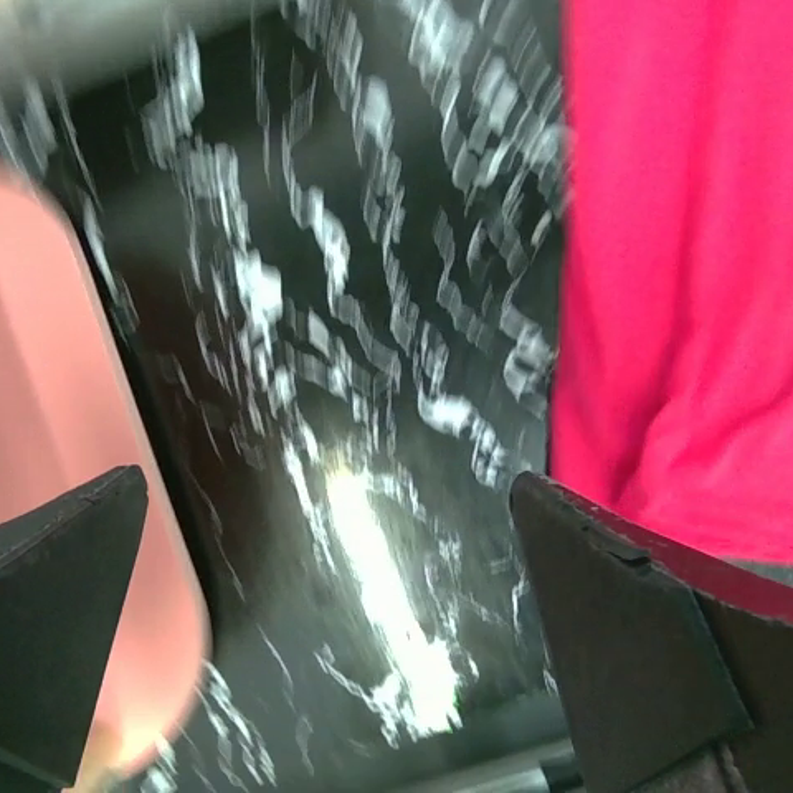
Would the hand remain short of the red cloth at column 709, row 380 following a 0.076 meters forward move along its axis? (Y/N) Answer: Y
In image terms, is the red cloth left of the end effector? (Y/N) Answer: N
